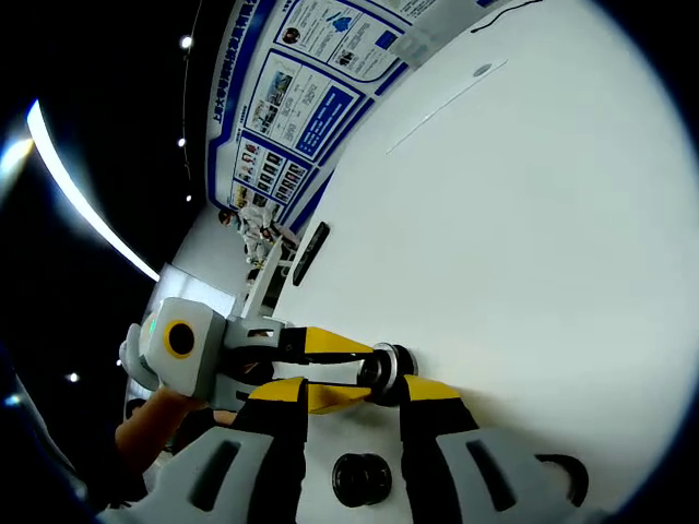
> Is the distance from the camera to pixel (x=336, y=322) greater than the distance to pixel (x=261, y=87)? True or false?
False.
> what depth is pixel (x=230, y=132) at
2277 millimetres.
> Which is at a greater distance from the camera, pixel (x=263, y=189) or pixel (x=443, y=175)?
Pixel (x=263, y=189).
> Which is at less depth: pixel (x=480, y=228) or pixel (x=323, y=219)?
Pixel (x=480, y=228).
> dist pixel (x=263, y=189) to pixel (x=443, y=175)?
3537 millimetres.
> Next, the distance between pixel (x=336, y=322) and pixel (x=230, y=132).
3135 millimetres.
